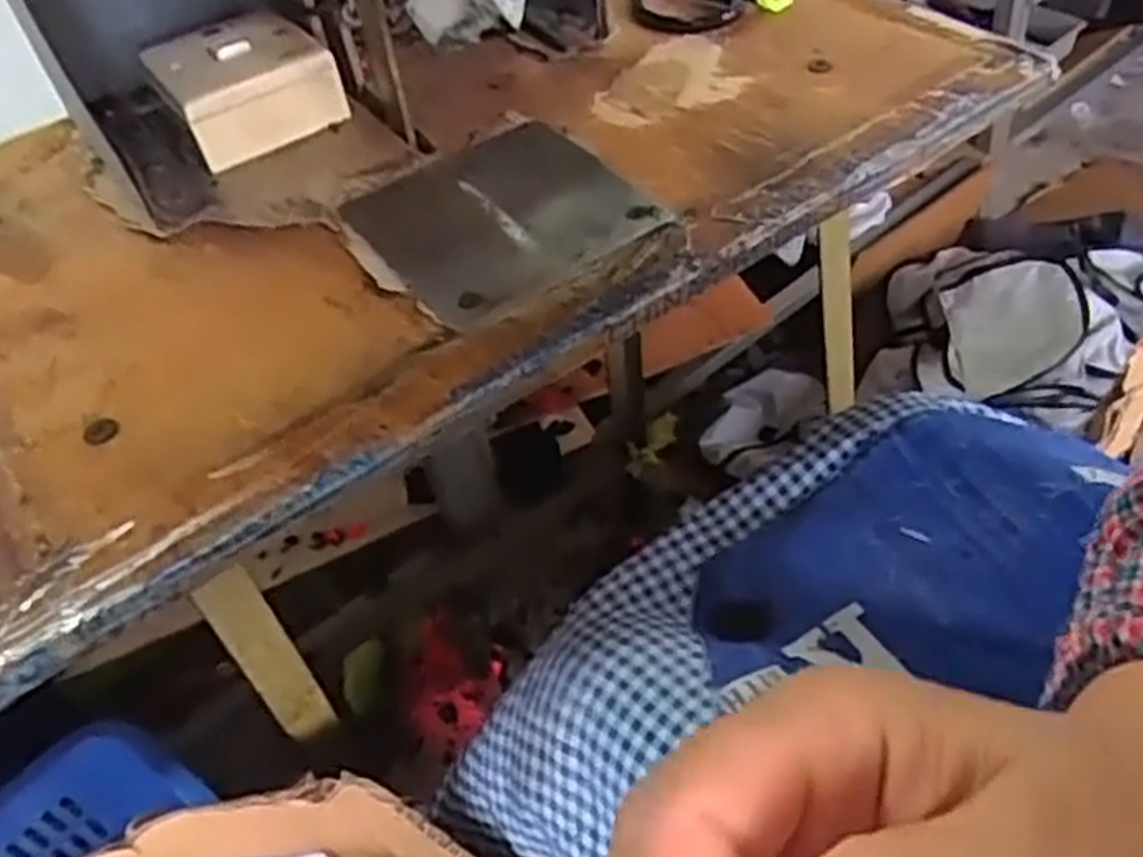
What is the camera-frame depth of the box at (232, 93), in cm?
58.3
